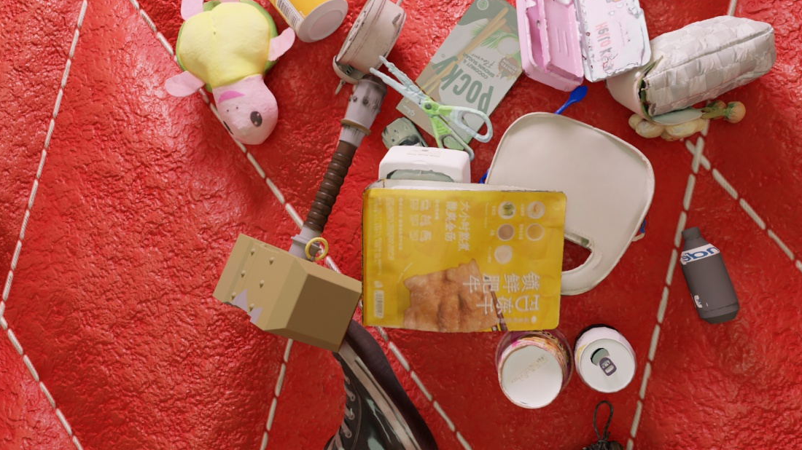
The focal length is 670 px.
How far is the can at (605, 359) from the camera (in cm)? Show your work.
Edges: (605, 325), (605, 393)
Actual span ≈ 7.6 cm
Apparent span = 393 − 325 = 68 px
Distance = focal length × actual span / apparent span = 670 × 7.6 / 68 = 74.9 cm
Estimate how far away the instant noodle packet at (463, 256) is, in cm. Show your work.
Edges: (362, 256), (562, 256)
Actual span ≈ 22.7 cm
Apparent span = 562 − 362 = 200 px
Distance = focal length × actual span / apparent span = 670 × 22.7 / 200 = 76.0 cm
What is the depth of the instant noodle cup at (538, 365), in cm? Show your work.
Edges: (533, 331), (533, 408)
Actual span ≈ 9.0 cm
Apparent span = 408 − 331 = 77 px
Distance = focal length × actual span / apparent span = 670 × 9.0 / 77 = 78.3 cm
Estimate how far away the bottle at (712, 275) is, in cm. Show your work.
Edges: (687, 228), (723, 322)
Actual span ≈ 11.6 cm
Apparent span = √((723 − 687)² + (322 − 228)²) = 101 px
Distance = focal length × actual span / apparent span = 670 × 11.6 / 101 = 77.0 cm
